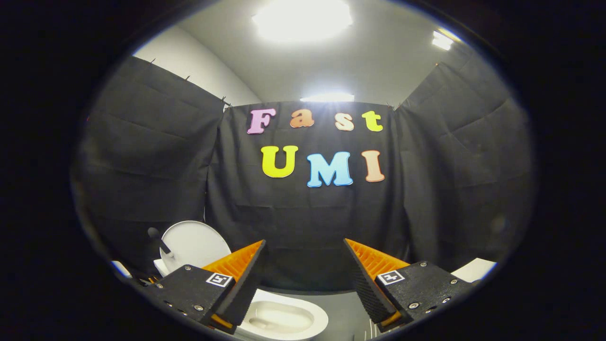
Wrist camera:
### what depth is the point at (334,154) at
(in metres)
~1.201m.

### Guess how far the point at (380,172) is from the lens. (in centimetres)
~111.8cm.

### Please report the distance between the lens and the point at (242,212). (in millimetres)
~1084mm.

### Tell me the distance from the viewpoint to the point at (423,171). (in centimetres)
~87.8cm.

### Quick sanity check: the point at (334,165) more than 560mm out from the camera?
Yes.

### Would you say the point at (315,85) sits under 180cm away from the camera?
No.

